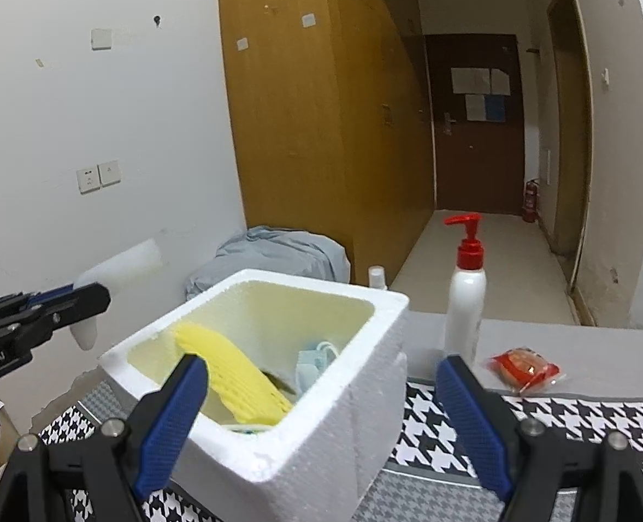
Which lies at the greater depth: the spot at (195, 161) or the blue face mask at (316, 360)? the spot at (195, 161)
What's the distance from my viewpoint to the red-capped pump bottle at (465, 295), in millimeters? roughly 302 mm
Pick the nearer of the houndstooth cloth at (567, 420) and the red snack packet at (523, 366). the houndstooth cloth
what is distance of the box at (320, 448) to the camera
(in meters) roughly 0.148 m
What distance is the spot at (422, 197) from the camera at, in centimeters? roughly 296.3 cm
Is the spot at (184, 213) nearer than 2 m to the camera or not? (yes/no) yes
